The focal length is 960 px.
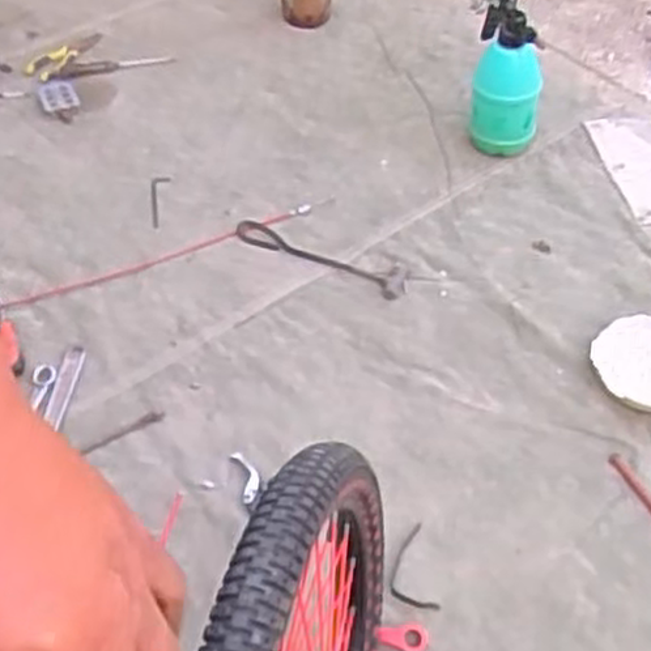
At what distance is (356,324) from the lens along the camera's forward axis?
1.461 meters

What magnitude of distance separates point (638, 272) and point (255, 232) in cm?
61.7

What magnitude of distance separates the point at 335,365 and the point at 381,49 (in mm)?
724

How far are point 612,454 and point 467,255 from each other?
0.395m

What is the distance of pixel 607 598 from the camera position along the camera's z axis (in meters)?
1.194

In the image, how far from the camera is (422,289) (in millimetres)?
1503

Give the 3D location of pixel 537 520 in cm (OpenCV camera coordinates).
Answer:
(27.6, 25.3, 126.2)

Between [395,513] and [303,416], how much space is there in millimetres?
199

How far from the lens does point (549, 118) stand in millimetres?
1697

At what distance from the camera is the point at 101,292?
4.969 feet

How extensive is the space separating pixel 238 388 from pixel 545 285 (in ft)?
1.650

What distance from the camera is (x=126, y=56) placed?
6.146ft

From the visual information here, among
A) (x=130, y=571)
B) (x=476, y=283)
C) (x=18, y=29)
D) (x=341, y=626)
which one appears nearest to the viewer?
(x=130, y=571)

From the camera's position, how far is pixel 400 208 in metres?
1.601

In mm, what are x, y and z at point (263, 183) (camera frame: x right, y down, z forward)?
(-108, -246, 1650)

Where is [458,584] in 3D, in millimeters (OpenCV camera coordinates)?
(165, 322, 1215)

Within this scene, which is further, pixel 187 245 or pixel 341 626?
pixel 187 245

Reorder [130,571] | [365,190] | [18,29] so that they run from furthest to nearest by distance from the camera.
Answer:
1. [18,29]
2. [365,190]
3. [130,571]

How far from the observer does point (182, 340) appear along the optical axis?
1.459 meters

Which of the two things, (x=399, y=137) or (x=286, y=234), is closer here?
(x=286, y=234)

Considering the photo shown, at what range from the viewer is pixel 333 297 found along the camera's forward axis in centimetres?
148.9

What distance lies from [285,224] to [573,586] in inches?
28.67

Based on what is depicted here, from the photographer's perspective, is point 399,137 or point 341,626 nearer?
point 341,626
